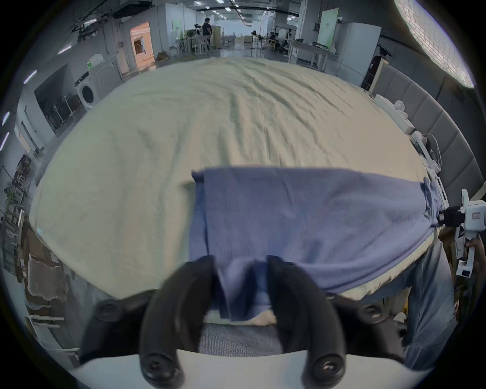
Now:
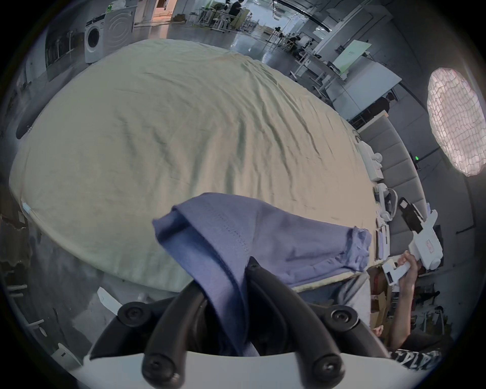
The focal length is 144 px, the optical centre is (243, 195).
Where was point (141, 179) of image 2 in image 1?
[122, 172]
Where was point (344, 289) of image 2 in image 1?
[418, 267]
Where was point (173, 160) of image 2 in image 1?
[156, 144]
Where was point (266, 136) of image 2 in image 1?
[265, 99]
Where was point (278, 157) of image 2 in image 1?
[286, 112]
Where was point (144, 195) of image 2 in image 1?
[124, 186]
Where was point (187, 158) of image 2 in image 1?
[171, 137]
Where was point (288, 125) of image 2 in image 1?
[289, 88]
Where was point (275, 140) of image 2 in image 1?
[277, 100]
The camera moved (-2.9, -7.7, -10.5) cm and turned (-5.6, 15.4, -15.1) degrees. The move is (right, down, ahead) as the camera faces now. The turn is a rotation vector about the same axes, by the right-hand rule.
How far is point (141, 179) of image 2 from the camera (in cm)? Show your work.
Match in image 1: (122, 172)
Lens distortion: too large to triangulate
Estimated depth ≈ 21.9 cm
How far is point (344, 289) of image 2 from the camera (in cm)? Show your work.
Match in image 1: (418, 267)
Lens distortion: too large to triangulate
Estimated depth ≈ 40.7 cm
